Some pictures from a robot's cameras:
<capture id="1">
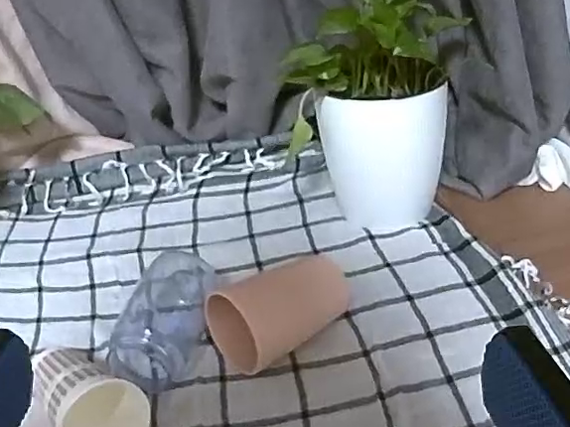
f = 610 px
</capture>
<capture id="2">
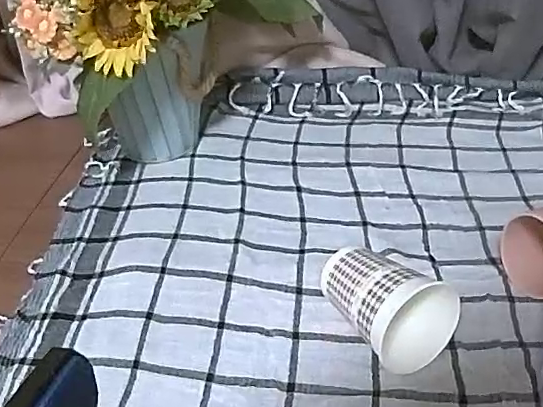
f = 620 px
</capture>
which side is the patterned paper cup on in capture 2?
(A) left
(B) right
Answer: B
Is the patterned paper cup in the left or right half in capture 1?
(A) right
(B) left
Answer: B
